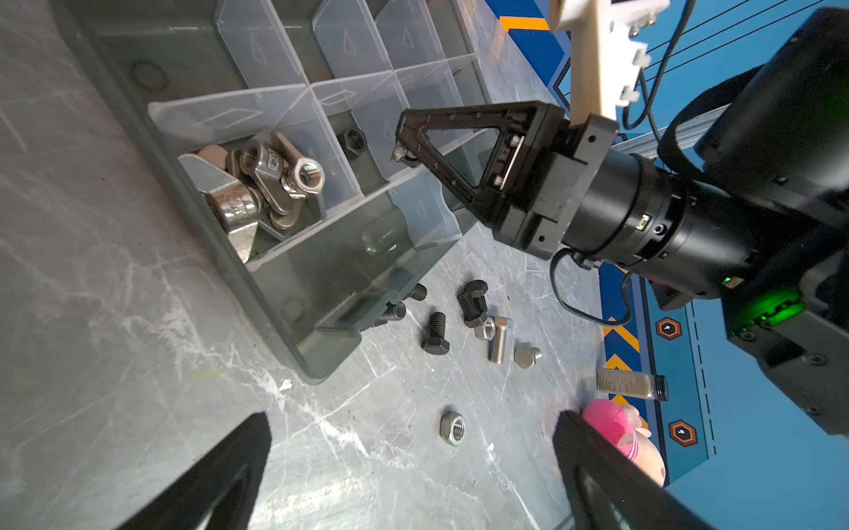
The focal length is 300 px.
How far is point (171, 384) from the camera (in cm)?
15.0
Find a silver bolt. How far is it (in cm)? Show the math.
Location: (502, 323)
Opposite edges: (497, 363), (503, 317)
Apparent span = √((503 - 497)² + (363 - 317)²) = 46 px
True span ≈ 5.0 cm
Distance = focal length × true span / apparent span = 300 × 5.0 / 46 = 32.6 cm
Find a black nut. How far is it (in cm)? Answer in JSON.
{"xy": [352, 137], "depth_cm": 23.5}
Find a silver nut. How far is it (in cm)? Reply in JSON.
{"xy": [452, 425], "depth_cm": 27.4}
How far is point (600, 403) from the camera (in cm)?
50.3
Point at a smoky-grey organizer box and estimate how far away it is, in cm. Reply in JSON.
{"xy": [201, 72], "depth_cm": 17.4}
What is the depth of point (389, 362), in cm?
24.6
